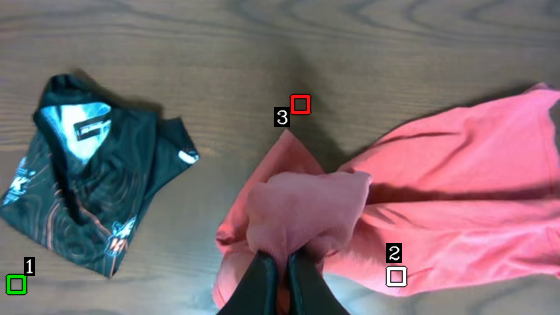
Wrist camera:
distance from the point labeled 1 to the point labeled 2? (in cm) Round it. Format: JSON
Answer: {"answer_cm": 56}
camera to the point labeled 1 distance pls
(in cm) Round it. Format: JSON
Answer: {"answer_cm": 42}
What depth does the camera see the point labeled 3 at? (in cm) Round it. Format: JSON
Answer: {"answer_cm": 45}
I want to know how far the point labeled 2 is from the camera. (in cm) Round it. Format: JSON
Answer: {"answer_cm": 40}
